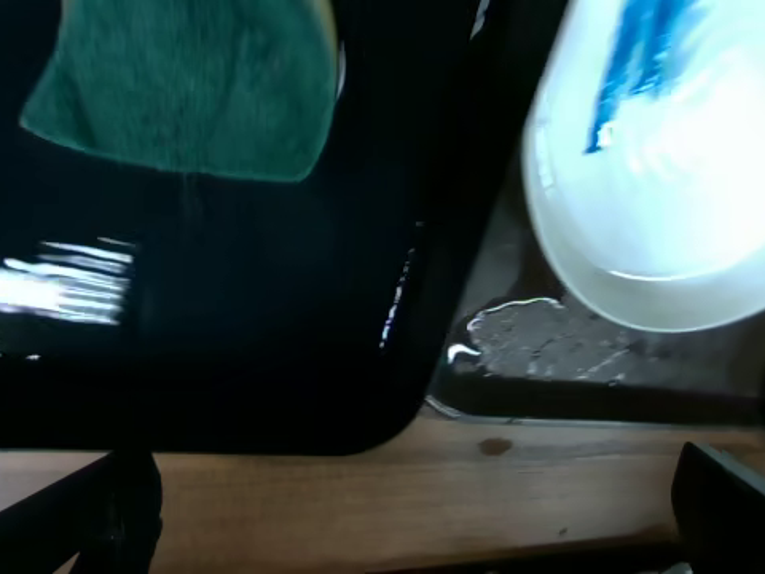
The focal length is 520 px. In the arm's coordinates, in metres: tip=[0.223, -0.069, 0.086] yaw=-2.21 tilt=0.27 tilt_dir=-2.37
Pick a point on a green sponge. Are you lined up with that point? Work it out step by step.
Green sponge: pixel (187, 86)
Where the gripper would land: (340, 259)
Error right in the image ≈ -0.035 m
Error up in the image ≈ 0.059 m
Image right, in the arm's axes = (cos(yaw), sin(yaw)) = (cos(-2.21), sin(-2.21)) = (-0.597, -0.803)
Image up, in the arm's axes = (-sin(yaw), cos(yaw)) = (0.803, -0.597)
Move = error right × image right + error up × image up = -0.035 × (-0.597, -0.803) + 0.059 × (0.803, -0.597) = (0.068, -0.007) m
New position = tip + move = (0.223, -0.069) + (0.068, -0.007) = (0.291, -0.076) m
Length of the move = √(0.068² + (-0.007)²) = 0.068 m
Lined up (within 0.02 m)? 0.068 ≥ 0.02, so no
